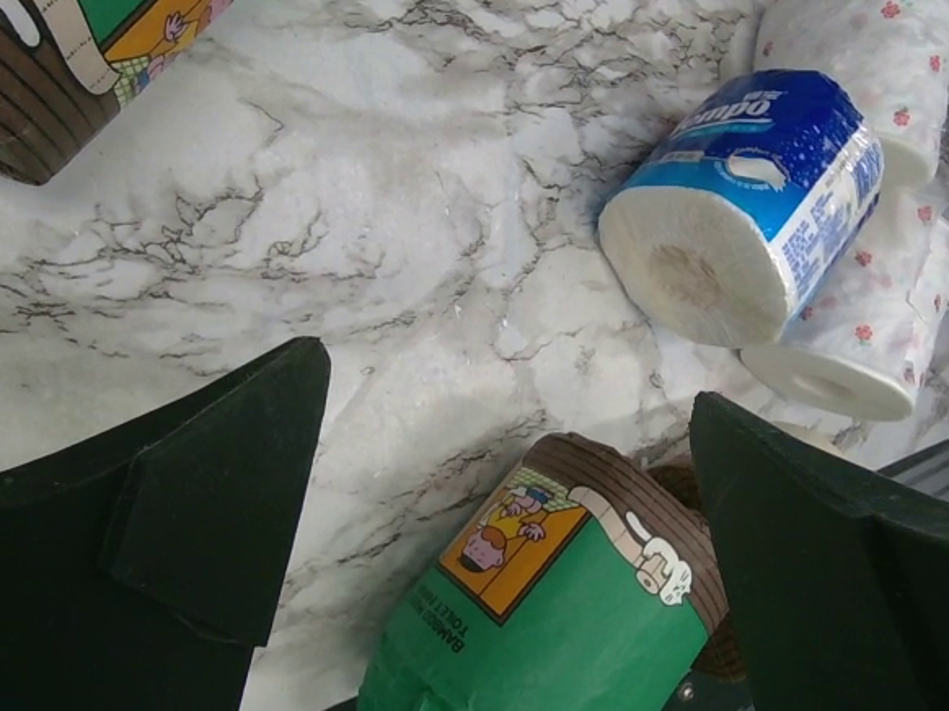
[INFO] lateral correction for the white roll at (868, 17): Right.
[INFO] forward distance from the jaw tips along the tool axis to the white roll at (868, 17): 27 centimeters.
